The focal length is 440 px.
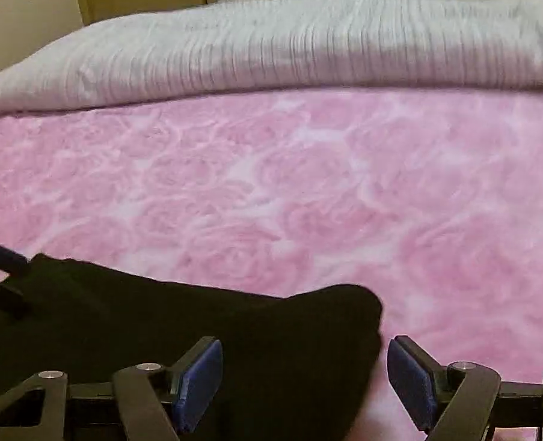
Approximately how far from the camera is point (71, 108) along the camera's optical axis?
0.945 metres

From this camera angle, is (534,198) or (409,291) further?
(534,198)

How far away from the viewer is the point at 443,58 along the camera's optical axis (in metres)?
0.668

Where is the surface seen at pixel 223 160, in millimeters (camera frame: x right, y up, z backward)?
(-64, 79, -596)

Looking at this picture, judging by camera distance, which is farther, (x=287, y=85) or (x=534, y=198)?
(x=287, y=85)

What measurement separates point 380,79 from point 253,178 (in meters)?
0.331

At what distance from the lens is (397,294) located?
332mm

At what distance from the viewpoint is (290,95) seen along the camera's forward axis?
29.88 inches

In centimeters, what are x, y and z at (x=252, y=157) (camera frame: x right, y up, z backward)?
(-2.5, 8.2, -58.8)

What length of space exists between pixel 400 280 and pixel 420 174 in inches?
7.32

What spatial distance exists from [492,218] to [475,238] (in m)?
0.040

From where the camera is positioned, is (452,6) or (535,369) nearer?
(535,369)

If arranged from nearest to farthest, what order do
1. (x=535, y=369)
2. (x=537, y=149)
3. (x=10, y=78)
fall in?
(x=535, y=369) → (x=537, y=149) → (x=10, y=78)

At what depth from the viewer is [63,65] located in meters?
0.948

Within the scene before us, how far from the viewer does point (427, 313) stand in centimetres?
30.8

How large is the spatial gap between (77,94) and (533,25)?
93.0 cm

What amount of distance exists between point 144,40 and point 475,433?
1.023m

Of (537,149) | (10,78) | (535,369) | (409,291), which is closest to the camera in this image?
(535,369)

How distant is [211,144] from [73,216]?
22.5 centimetres

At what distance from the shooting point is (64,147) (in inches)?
30.69

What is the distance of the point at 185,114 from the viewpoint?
77.8 cm

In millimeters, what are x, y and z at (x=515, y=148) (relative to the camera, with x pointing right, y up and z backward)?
(305, 94, -508)

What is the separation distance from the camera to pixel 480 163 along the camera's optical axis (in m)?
0.489
